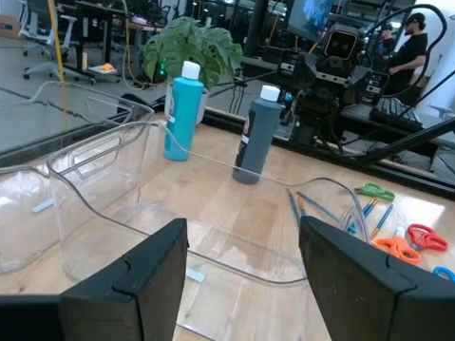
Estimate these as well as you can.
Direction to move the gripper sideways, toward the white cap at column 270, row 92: right.
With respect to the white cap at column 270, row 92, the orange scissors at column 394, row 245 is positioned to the right in the frame.
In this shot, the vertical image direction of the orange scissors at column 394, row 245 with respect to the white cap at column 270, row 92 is down.
